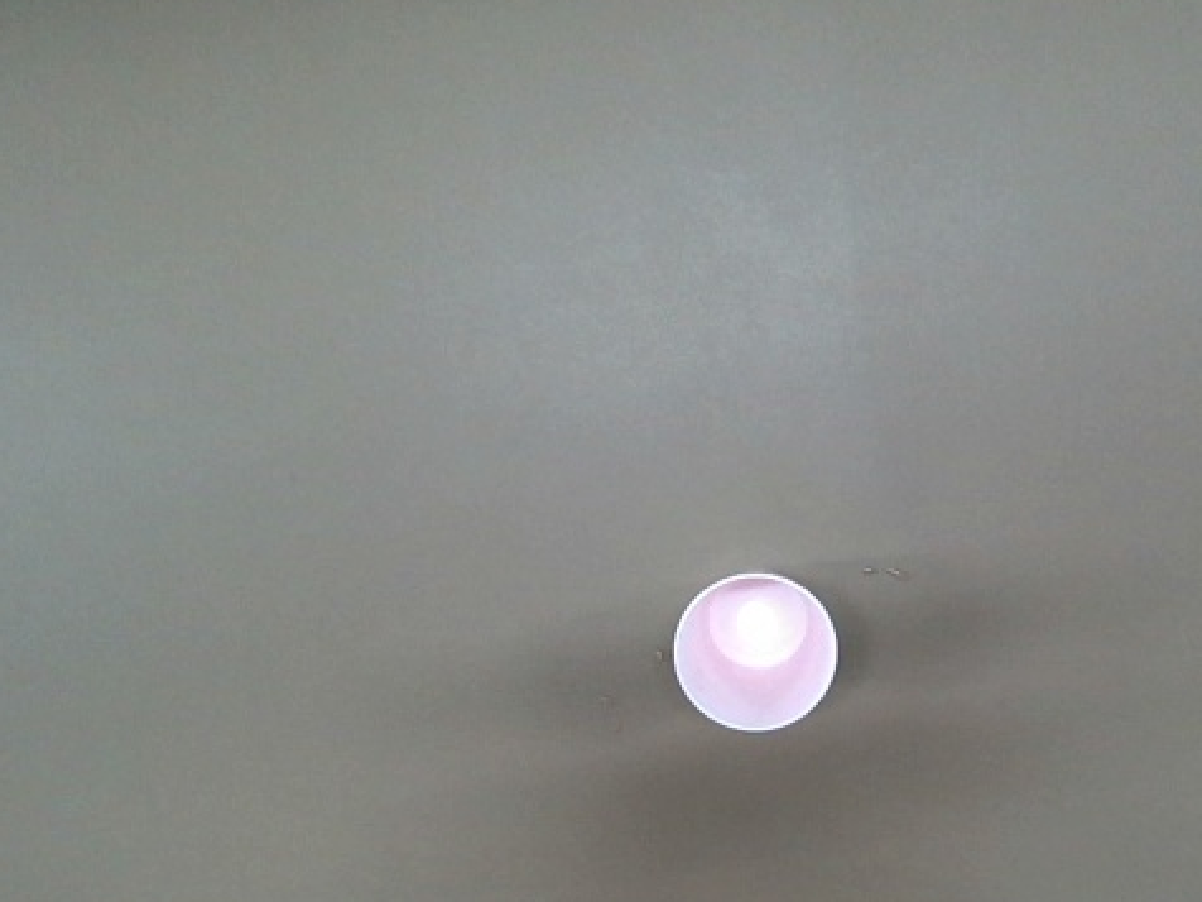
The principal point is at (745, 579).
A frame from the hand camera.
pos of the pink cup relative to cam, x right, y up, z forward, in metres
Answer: (0.006, -0.035, 0.541)
